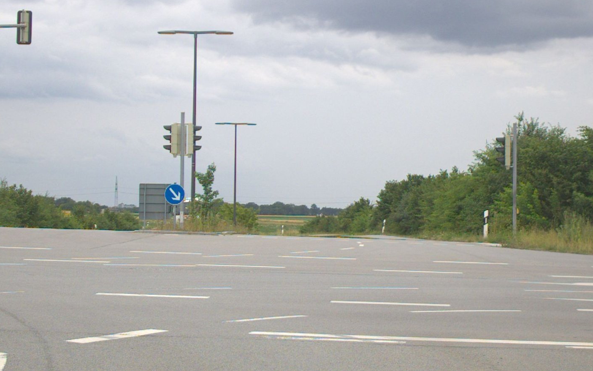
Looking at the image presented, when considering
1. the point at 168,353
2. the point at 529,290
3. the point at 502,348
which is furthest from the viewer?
the point at 529,290

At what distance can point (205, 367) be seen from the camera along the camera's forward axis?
11.8 m

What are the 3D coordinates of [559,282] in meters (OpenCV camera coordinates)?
(4.17, 1.53, 22.97)

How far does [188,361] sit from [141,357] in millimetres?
432

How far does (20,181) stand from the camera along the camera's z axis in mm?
75877

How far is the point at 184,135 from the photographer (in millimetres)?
43733

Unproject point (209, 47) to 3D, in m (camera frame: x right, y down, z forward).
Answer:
(-2.98, -4.66, 49.33)

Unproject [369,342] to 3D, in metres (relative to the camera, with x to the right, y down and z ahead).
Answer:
(0.70, 1.48, 13.75)

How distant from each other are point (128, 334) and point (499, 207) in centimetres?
4175

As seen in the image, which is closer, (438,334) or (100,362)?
(100,362)

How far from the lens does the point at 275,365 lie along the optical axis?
11.9m

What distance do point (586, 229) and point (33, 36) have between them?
58.2 ft

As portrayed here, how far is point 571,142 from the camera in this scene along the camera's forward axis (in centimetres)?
4978

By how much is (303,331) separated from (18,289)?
207 inches

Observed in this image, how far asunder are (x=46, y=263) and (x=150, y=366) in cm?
1253

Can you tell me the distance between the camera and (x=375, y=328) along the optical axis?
1508 cm

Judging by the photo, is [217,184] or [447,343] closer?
[447,343]

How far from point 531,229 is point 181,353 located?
92.8 feet

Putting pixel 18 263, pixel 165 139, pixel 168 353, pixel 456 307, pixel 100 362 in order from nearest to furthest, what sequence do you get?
pixel 100 362, pixel 168 353, pixel 456 307, pixel 18 263, pixel 165 139

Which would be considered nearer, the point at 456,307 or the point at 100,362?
the point at 100,362

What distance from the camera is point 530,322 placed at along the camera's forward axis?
1618cm

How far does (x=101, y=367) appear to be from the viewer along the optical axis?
452 inches

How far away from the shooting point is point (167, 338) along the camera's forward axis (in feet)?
44.4
